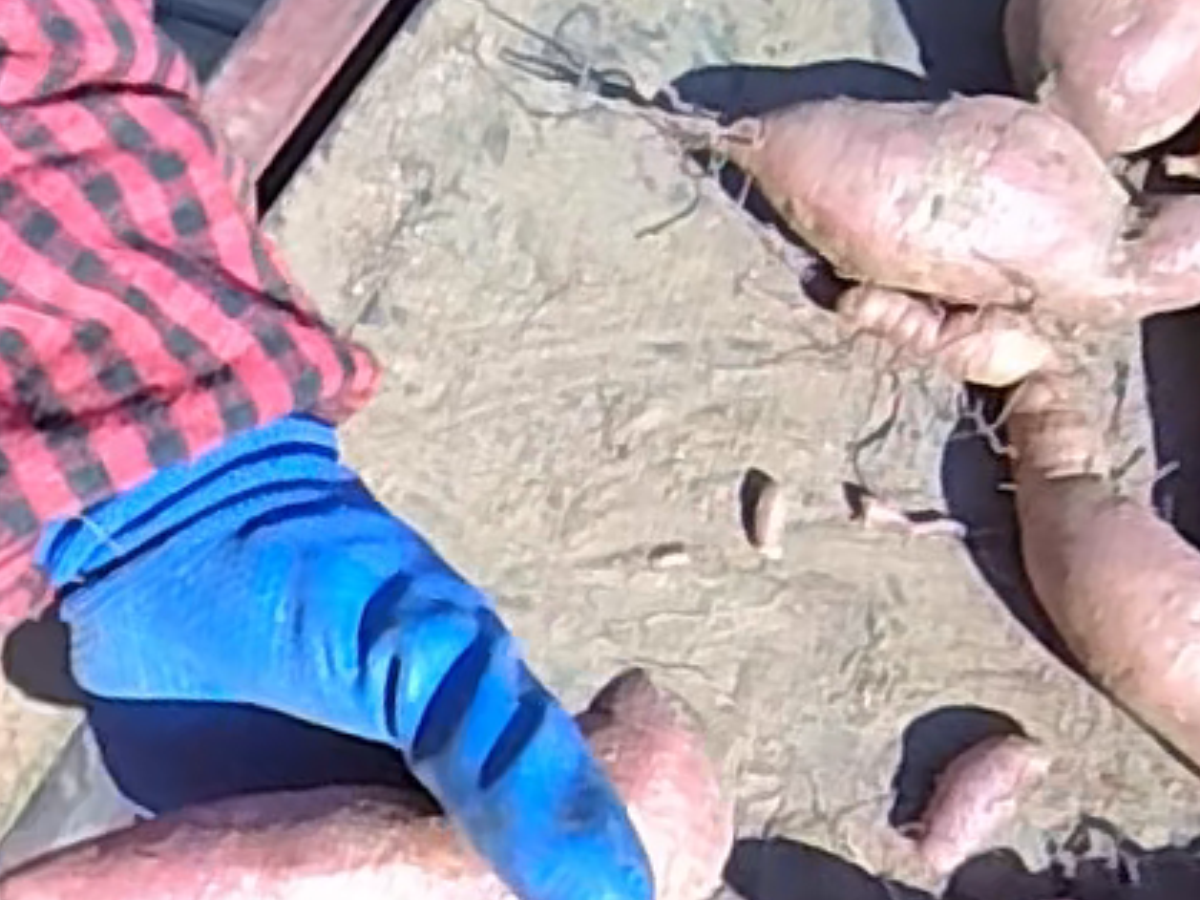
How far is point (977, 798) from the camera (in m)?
0.438
